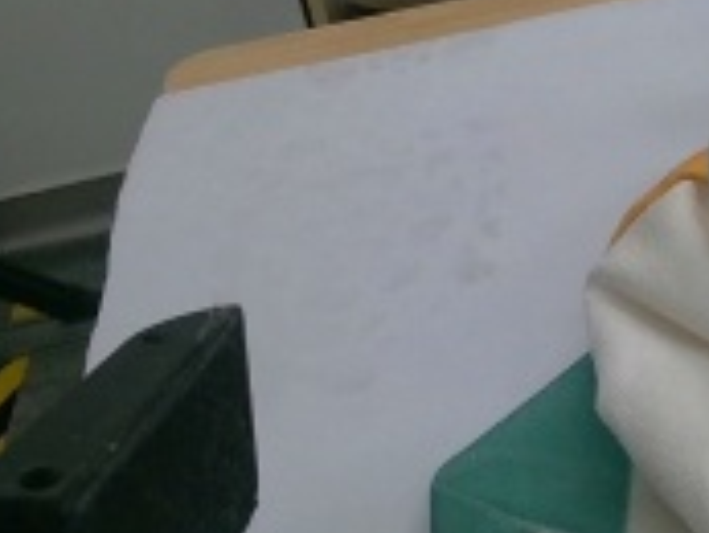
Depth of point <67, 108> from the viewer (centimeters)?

145.0 cm

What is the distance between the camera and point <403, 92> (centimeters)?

46.8 cm

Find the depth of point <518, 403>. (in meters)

0.264 m

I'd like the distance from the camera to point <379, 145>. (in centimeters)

44.1 cm

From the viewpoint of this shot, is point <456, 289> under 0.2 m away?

Nope

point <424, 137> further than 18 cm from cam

Yep

